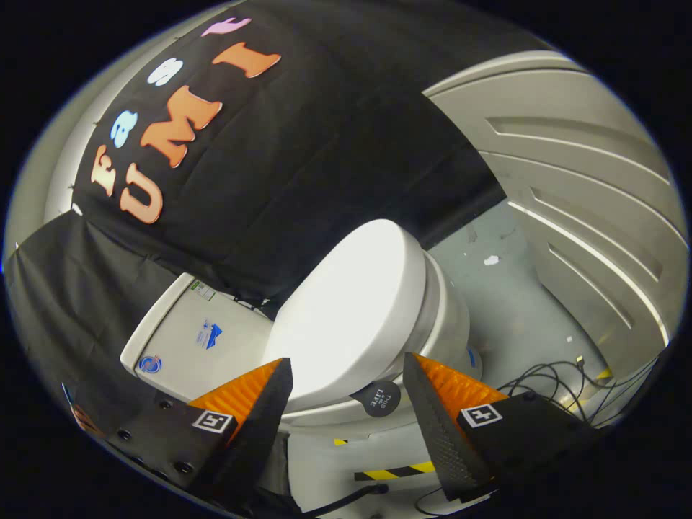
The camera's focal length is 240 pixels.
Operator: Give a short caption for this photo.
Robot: Gripper in front of a closed toilet
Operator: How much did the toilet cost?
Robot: I can't tell the toilet's price from the photo.
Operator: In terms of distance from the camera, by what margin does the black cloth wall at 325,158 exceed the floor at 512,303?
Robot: about 41.5 cm
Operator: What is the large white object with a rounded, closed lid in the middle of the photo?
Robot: A toilet
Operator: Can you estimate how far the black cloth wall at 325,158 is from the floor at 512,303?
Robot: about 89.8 cm
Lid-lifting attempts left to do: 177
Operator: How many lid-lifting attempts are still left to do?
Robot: There are 177 lid-lifting attempts left to do.
